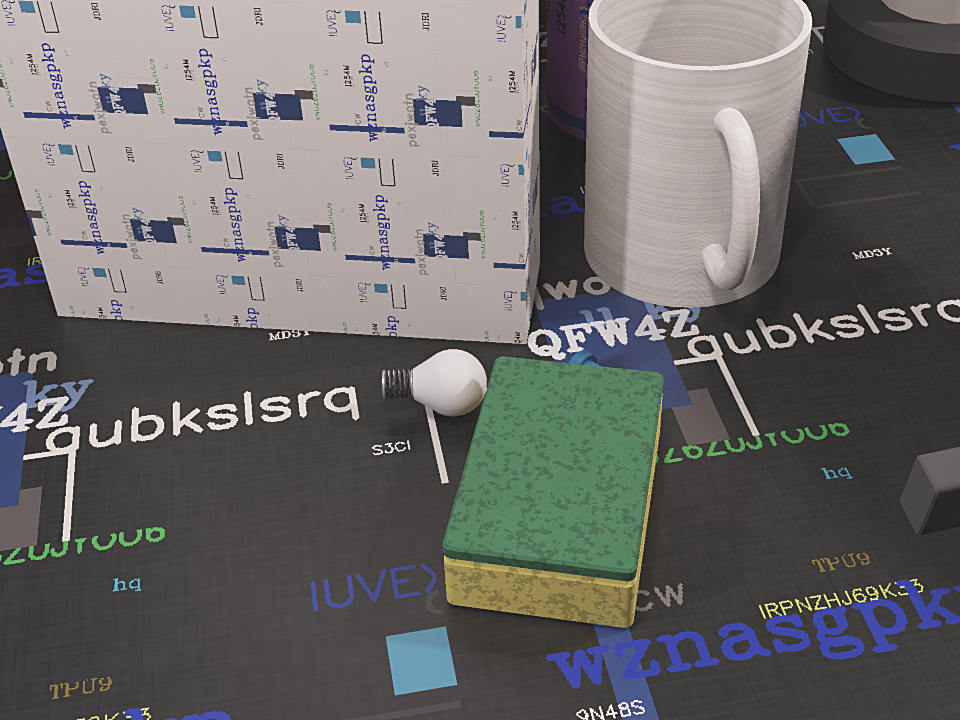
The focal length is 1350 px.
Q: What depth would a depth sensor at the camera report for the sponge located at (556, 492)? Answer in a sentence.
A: From where the picture was taken, the sponge located at (556, 492) is about 45.6 centimetres away.
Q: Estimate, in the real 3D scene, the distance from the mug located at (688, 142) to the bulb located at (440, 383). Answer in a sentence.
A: The distance from the mug located at (688, 142) to the bulb located at (440, 383) is 13.4 centimetres.
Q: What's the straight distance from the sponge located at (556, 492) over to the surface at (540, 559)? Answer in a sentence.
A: In the real scene, the sponge located at (556, 492) and the surface at (540, 559) are separated by 3.0 centimetres, point to point.
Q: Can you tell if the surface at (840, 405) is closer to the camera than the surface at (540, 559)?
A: No.
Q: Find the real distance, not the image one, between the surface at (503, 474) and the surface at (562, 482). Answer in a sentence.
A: The distance from the surface at (503, 474) to the surface at (562, 482) is 2.0 centimetres.
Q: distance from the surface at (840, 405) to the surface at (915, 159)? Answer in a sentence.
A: The straight-line distance between the surface at (840, 405) and the surface at (915, 159) is 18.7 centimetres.
